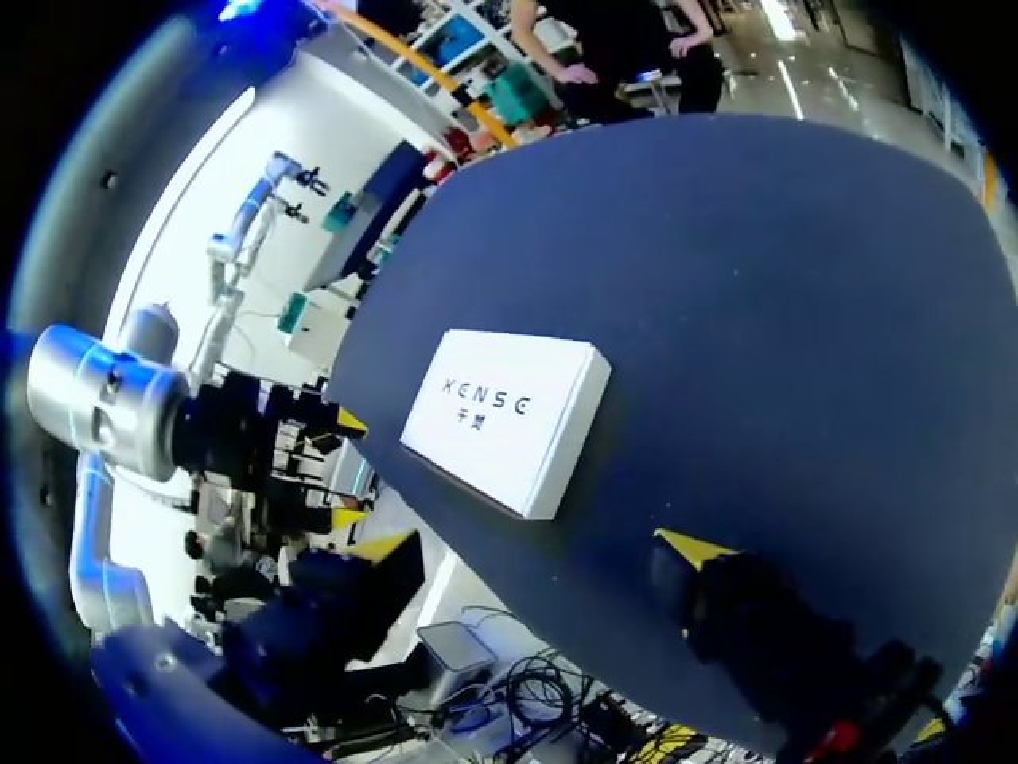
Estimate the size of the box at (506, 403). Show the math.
Actual size ~ 14.6 cm
Endpoints: (473, 487), (534, 336)
Size in the image = sqrt((534 - 473)**2 + (487 - 336)**2) = 163 px
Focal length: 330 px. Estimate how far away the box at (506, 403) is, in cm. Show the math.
Distance from the camera = focal length * actual size / size in the image = 330 * 14.6 / 163 = 29.6 cm
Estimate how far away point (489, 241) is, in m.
0.480
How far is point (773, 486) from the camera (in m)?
0.182
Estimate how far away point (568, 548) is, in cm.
25.7
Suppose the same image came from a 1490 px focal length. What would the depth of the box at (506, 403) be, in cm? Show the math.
Distance from the camera = focal length * actual size / size in the image = 1490 * 14.6 / 163 = 133.5 cm
